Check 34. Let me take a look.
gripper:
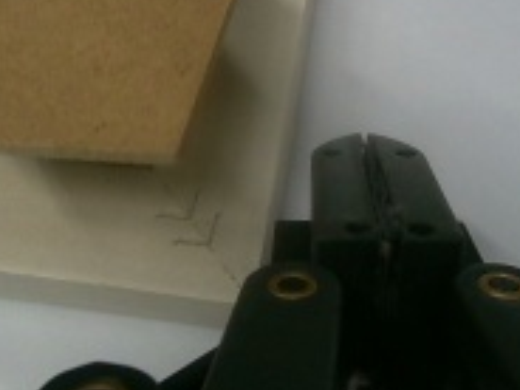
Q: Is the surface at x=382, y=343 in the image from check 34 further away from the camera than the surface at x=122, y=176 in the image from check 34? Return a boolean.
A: False
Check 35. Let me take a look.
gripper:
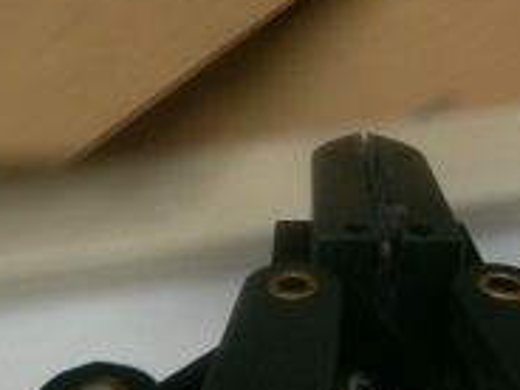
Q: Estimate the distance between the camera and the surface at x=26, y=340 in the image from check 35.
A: 14.0 cm.
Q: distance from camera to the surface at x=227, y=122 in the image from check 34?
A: 12.4 cm.
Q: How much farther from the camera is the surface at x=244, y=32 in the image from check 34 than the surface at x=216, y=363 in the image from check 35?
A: 7.8 cm.
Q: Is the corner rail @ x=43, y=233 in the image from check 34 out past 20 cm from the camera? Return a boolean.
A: False
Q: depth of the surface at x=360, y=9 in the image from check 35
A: 18.6 cm.
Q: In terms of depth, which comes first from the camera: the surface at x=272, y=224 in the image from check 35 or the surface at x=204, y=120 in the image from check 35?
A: The surface at x=272, y=224 in the image from check 35.
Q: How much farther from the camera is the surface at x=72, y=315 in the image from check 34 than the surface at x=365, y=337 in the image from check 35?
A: 2.7 cm.
